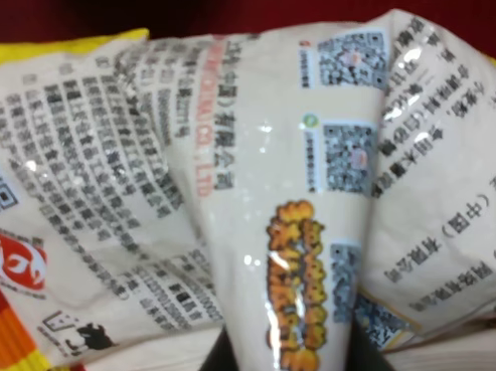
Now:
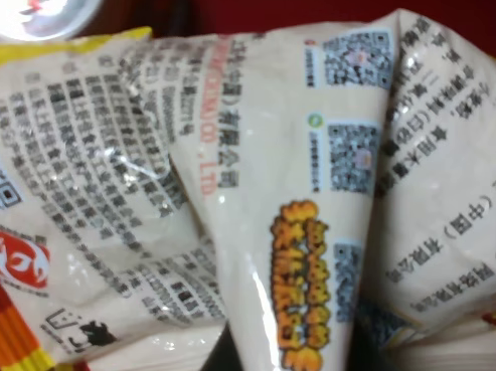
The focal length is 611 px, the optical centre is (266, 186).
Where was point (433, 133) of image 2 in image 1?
moved
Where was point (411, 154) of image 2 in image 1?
moved
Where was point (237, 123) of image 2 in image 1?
moved
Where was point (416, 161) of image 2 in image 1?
moved
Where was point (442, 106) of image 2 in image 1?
moved
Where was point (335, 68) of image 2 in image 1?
moved
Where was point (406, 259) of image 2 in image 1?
moved
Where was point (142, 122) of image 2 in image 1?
moved
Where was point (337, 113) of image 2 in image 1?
moved
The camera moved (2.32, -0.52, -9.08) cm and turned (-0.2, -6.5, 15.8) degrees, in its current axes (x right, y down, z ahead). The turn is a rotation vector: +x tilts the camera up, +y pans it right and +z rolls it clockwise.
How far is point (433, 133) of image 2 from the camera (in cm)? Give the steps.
Same point in image 1: it moved, so can't triangulate
Depth: about 9.1 cm
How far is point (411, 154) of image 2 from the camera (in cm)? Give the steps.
Same point in image 1: it moved, so can't triangulate
Depth: about 9.2 cm
